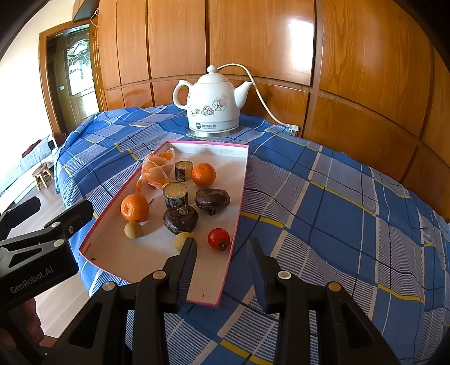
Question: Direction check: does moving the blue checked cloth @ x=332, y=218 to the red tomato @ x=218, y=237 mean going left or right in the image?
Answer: left

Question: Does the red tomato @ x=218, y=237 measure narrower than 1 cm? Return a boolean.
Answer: false

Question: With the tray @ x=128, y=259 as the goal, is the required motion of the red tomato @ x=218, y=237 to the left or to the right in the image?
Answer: left

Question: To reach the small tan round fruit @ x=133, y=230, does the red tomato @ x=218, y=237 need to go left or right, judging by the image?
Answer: left

